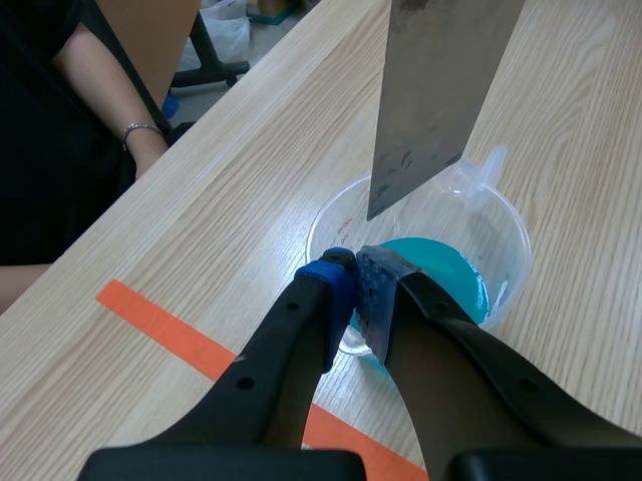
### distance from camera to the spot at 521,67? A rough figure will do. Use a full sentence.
The z-distance from the camera to the spot at 521,67 is 0.36 meters.

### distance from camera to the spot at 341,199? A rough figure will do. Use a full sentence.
The z-distance from the camera to the spot at 341,199 is 0.20 meters.

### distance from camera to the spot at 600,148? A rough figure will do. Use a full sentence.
The z-distance from the camera to the spot at 600,148 is 0.29 meters.

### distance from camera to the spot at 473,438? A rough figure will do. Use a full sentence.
The z-distance from the camera to the spot at 473,438 is 0.07 meters.

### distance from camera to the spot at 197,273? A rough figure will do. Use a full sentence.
The z-distance from the camera to the spot at 197,273 is 0.29 meters.

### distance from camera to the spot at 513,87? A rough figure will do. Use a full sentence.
The z-distance from the camera to the spot at 513,87 is 0.34 meters.

